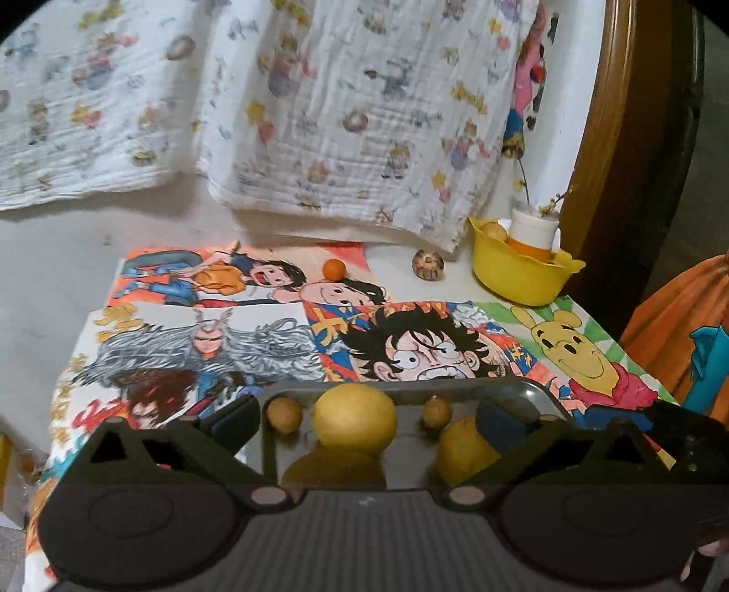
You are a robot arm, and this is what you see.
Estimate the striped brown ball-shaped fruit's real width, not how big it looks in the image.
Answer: approximately 5.2 centimeters
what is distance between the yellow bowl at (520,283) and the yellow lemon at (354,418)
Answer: approximately 39.5 centimeters
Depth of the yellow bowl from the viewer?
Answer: approximately 49.8 centimeters
